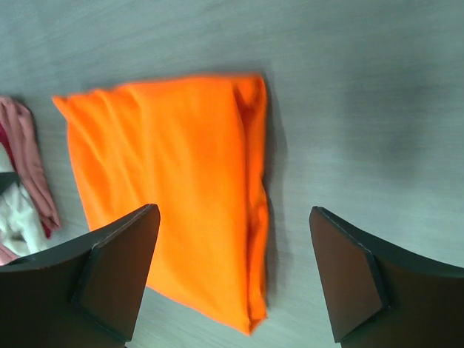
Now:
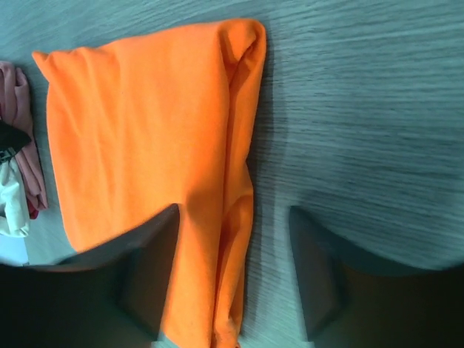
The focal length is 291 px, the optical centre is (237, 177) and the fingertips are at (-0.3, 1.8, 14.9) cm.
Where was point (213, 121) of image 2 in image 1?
[235, 153]
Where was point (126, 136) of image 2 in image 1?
[154, 165]
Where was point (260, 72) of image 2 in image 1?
[265, 114]
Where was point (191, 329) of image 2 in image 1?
[231, 304]
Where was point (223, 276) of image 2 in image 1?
[251, 262]
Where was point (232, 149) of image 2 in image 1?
[249, 170]
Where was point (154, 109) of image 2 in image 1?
[180, 143]
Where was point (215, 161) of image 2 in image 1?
[238, 180]
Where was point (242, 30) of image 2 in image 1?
[249, 86]
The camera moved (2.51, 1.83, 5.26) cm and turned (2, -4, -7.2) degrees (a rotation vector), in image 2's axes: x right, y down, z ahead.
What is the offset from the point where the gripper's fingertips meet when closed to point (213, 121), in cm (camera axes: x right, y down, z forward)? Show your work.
Match in image 1: (235, 153)
Lens distortion: small
With the camera's turn undone = (235, 153) rotated by (-2, 4, 7.2) degrees = (258, 164)
Parallax in x = 258 - 213 = 45 px
Pixels from centre = 258 - 237 = 21 px
Depth = (focal length * move right - pixels from centre * move ahead) / parallax = (291 * 2.51 - 21 * 5.26) / 45 = (730.41 - 110.46) / 45 = 619.95 / 45 = 13.8 cm
Right of the camera = (x - centre x) * depth / focal length = (213 - 237) * 13.8 / 291 = -1.1 cm
Down from the camera = (y - centre y) * depth / focal length = (121 - 177) * 13.8 / 291 = -2.7 cm
Offset = (right, down, depth) - fingertips = (-1.1, -2.7, 13.8) - (-0.3, 1.8, 14.9) = (-0.8, -4.5, -1.1) cm
Between the fingers? no
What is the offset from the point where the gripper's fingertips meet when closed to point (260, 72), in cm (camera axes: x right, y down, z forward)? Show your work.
Match in image 1: (265, 114)
Lens distortion: small
With the camera's turn undone = (265, 114) rotated by (-2, 4, 7.2) degrees = (292, 129)
Parallax in y = 129 - 72 = 57 px
Pixels from centre = 129 - 177 = -48 px
Depth = (focal length * move down - pixels from centre * move ahead) / parallax = (291 * 1.83 - (-48) * 5.26) / 57 = (532.53 - (-252.48)) / 57 = 785.01 / 57 = 13.8 cm
Right of the camera = (x - centre x) * depth / focal length = (260 - 237) * 13.8 / 291 = 1.1 cm
Down from the camera = (y - centre y) * depth / focal length = (72 - 177) * 13.8 / 291 = -5.0 cm
Offset = (right, down, depth) - fingertips = (1.1, -5.0, 13.8) - (-0.3, 1.8, 14.9) = (1.4, -6.8, -1.1) cm
Between the fingers? no
